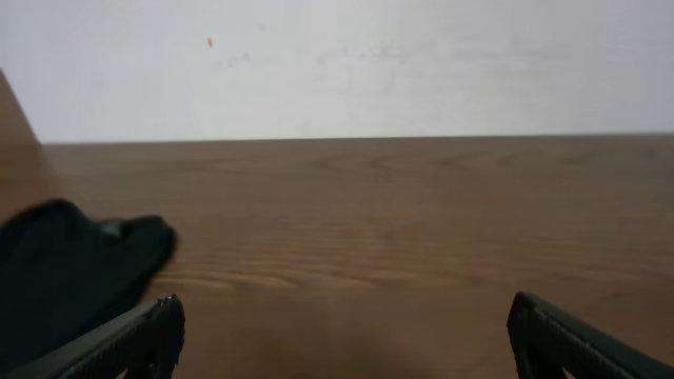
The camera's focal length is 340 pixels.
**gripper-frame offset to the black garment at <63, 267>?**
Left by 9.7in, down by 4.8in, forward by 6.7in.

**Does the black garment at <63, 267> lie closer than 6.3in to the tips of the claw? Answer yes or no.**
No.

